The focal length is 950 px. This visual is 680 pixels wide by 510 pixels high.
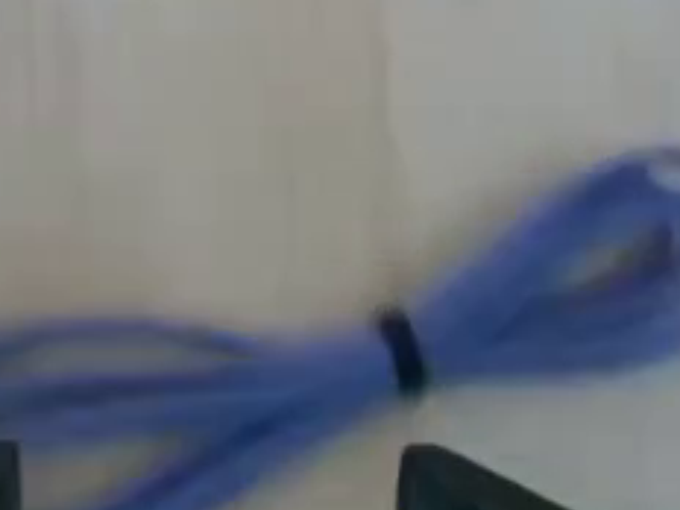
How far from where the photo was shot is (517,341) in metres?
0.18

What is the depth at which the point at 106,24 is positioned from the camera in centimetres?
16.3

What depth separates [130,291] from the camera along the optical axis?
162 mm

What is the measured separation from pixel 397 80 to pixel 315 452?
69mm

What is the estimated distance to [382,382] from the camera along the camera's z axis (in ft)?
0.56

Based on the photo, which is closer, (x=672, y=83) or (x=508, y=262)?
(x=508, y=262)

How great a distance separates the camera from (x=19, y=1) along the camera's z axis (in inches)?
6.20

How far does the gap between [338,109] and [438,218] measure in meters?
0.03

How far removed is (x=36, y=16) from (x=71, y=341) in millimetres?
56

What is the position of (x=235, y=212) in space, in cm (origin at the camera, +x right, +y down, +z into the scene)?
(-1.9, -0.7, 17.0)

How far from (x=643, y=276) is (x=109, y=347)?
10.2cm

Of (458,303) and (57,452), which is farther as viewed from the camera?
(458,303)

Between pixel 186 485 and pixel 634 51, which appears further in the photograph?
pixel 634 51

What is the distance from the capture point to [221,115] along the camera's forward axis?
17.0cm

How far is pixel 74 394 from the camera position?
155 millimetres

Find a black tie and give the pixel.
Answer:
[397,353]

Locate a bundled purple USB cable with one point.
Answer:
(294, 356)

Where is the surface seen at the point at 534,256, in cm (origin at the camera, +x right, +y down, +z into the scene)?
(3.3, 0.1, 18.2)

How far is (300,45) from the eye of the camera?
176mm
